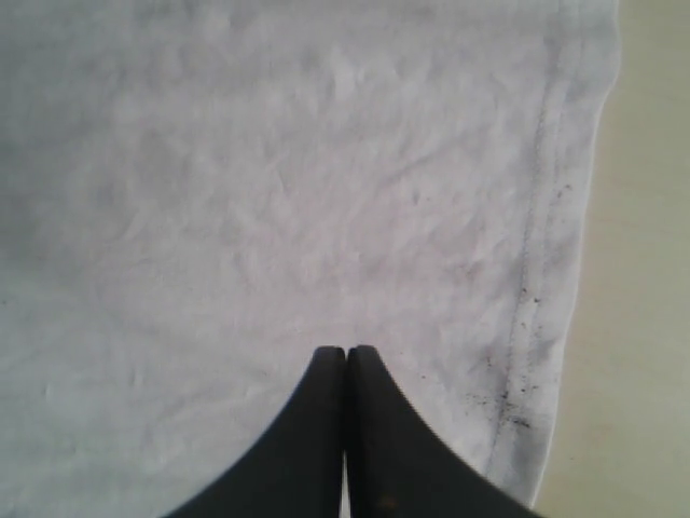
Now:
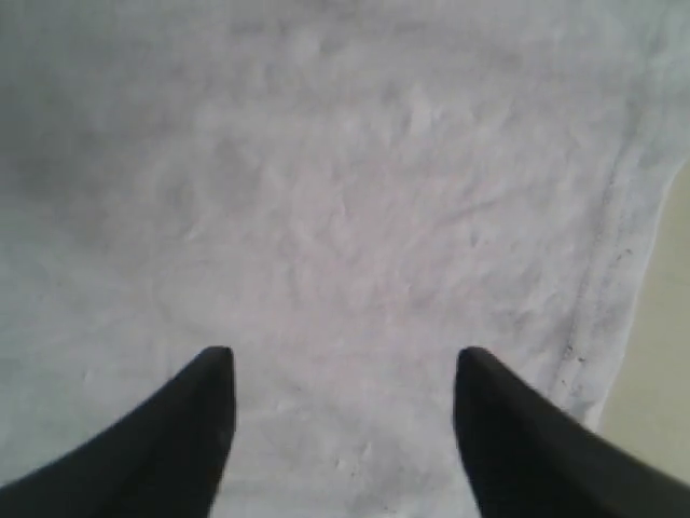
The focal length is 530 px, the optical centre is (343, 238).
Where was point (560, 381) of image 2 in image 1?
[519, 324]
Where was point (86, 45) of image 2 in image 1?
out of view
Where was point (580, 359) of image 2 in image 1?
[536, 300]
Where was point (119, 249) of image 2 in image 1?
[57, 260]
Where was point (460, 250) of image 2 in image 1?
[404, 210]
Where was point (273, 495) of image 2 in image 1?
hidden
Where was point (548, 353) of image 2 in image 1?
[504, 298]
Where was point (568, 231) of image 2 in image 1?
[506, 175]
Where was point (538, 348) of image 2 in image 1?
[493, 295]
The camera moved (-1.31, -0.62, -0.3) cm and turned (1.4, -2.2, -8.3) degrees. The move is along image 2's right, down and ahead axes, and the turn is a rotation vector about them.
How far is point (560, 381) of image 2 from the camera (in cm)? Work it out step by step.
In image 1: (519, 324)
Lens distortion: small
With the camera's turn undone = (519, 324) rotated by (-1.4, 2.2, 8.3) degrees = (527, 365)
Parallax in x = 527 − 560 = -33 px
Pixels from centre = 527 − 343 = 184 px
Depth = (focal length × move right − pixels from centre × move ahead) / parallax = (530 × (-1.31) − 184 × (-0.3)) / (-33) = (-694.3 − (-55.2)) / (-33) = -639.1 / (-33) = 19.4 cm
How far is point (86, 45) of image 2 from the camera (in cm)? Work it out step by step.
In image 1: out of view, so can't triangulate
Estimated depth ≈ 20.6 cm
